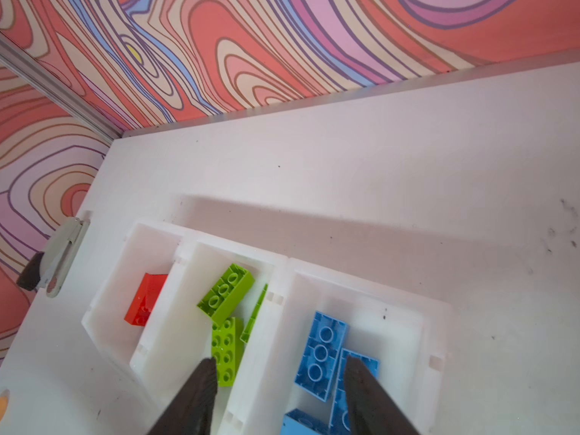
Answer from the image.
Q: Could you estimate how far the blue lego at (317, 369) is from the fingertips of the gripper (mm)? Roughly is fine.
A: 158 mm
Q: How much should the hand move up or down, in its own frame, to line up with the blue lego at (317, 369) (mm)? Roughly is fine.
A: 124 mm down
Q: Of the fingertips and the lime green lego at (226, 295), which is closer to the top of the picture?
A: the lime green lego at (226, 295)
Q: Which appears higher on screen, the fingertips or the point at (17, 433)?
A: the fingertips
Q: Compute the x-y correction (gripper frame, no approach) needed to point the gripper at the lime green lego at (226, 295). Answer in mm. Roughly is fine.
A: 54 mm to the left and 108 mm down
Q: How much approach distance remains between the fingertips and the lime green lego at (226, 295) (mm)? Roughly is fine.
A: 165 mm
